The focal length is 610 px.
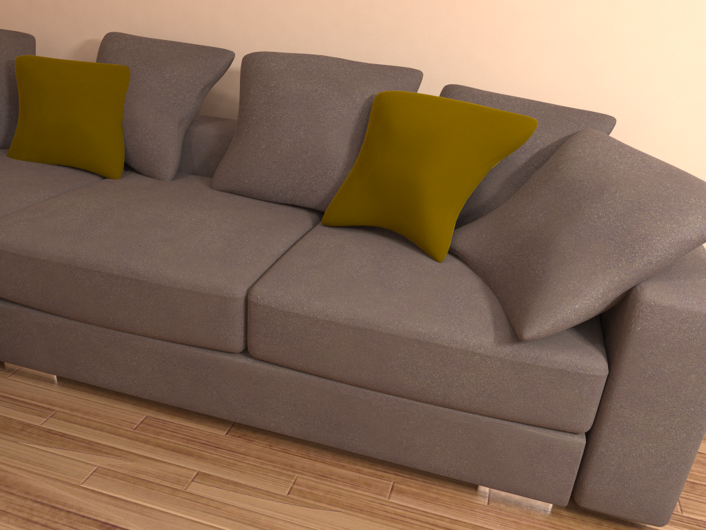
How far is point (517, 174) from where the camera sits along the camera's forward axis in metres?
2.12

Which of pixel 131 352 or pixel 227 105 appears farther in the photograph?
pixel 227 105

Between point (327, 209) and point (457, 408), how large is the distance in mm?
911

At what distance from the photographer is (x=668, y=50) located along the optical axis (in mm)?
2521

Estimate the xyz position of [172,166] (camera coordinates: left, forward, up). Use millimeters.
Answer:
(774, 2626, 422)

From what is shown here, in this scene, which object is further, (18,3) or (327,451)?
(18,3)

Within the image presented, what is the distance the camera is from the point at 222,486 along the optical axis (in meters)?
1.81

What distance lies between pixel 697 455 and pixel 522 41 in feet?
5.83

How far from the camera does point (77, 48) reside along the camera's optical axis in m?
3.26

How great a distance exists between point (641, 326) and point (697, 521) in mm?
770

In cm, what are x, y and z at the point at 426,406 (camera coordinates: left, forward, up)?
(-21, 176, -41)

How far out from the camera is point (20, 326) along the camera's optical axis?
6.87 ft

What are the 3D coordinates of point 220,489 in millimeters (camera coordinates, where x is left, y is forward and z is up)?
(388, 1797, -660)

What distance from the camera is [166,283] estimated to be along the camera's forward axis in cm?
184

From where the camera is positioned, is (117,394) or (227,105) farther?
(227,105)

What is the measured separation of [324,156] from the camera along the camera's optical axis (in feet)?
7.61

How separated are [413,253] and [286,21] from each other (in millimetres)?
1500

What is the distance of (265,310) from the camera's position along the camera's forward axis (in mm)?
1787

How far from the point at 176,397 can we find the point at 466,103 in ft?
4.61

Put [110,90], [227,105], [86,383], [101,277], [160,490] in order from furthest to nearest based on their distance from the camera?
[227,105], [110,90], [86,383], [101,277], [160,490]

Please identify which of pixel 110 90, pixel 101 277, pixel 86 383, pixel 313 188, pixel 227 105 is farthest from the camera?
pixel 227 105

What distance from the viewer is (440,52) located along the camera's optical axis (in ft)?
9.07

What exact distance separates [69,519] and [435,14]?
93.4 inches
